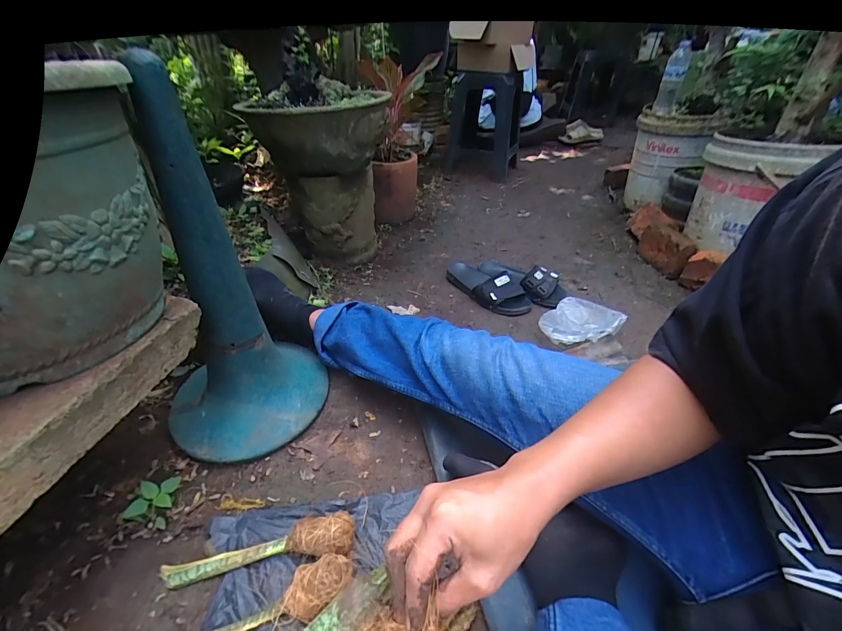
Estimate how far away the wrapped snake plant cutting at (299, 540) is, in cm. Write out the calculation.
Opposite edges: (160, 570), (354, 529)
Physical size: about 26.4 cm
Size in pixels = sqrt((354 - 160)^2 + (570 - 529)^2) = 198 px
Focal length: about 360 px
Depth = focal length * physical size / size in pixels = 360 * 26.4 / 198 = 48.0 cm
